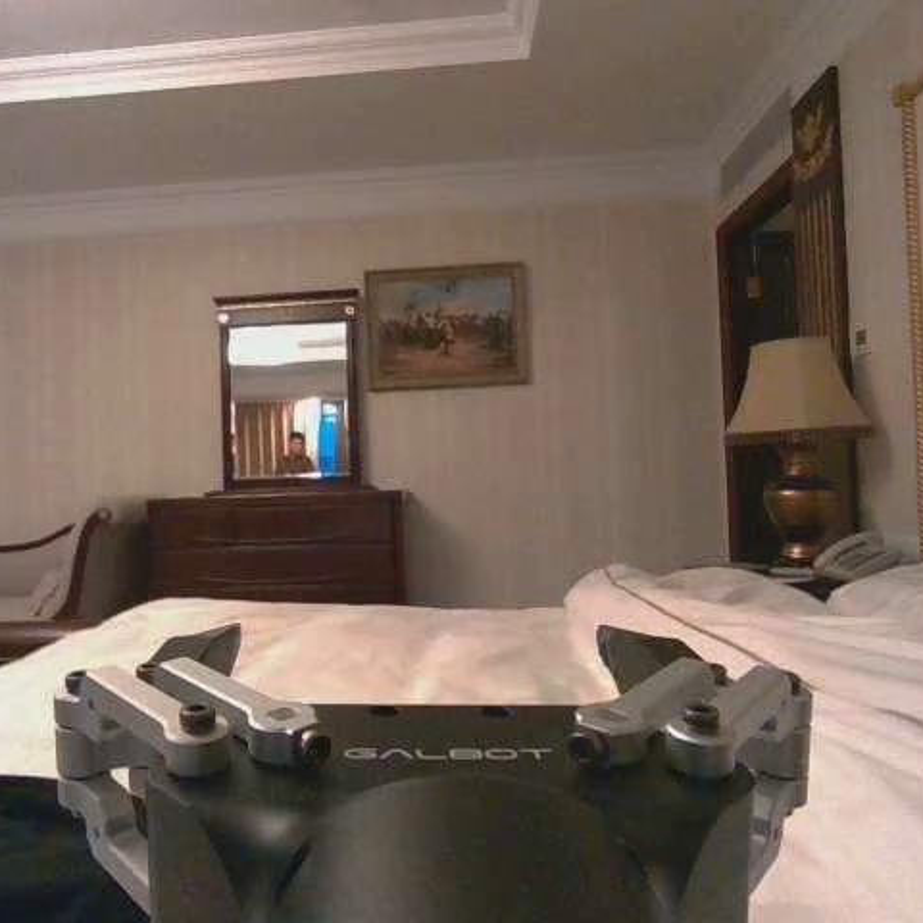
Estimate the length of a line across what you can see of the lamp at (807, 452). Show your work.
Actual size ≈ 55.5 cm
Opposite edges: (757, 344), (836, 513)
Size in the image = √((836 - 757)² + (513 - 344)²) = 187 px
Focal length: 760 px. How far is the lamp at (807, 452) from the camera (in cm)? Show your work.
Depth = focal length × actual size / size in the image = 760 × 55.5 / 187 = 225.6 cm
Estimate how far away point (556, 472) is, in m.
3.510
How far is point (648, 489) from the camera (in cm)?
346.8
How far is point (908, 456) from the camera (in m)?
2.057
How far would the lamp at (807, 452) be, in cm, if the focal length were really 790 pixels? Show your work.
Depth = focal length × actual size / size in the image = 790 × 55.5 / 187 = 234.5 cm
